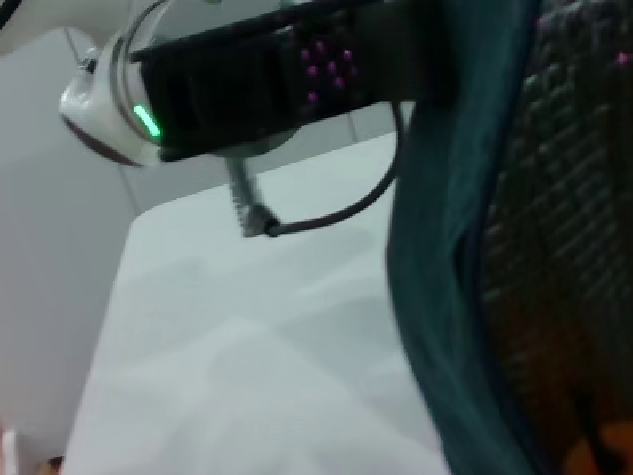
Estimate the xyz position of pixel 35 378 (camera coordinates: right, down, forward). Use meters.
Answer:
(-0.503, 0.251, 1.754)

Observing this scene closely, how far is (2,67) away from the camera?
1.48 meters

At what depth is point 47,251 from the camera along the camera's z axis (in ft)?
5.34

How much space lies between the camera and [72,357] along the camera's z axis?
173.1cm

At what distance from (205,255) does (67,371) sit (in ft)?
3.95

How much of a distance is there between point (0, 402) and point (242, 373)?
4.720 feet

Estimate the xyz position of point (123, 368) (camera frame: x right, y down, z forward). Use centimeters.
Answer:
(-10.3, 7.0, 52.1)

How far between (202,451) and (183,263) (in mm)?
213

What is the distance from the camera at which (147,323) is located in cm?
56.1

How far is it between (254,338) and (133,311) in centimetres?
10.8

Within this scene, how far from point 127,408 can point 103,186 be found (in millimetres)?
1133

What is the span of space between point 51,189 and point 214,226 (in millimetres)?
980

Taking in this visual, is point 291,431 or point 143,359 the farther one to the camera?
point 143,359

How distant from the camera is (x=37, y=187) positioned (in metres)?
1.57

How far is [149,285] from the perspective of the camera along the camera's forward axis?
60.9 centimetres

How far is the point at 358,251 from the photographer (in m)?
0.56

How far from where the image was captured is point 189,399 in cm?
47.2

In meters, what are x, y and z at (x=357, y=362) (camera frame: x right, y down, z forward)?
(0.019, 0.058, 0.458)

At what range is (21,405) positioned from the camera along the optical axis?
178.4 cm
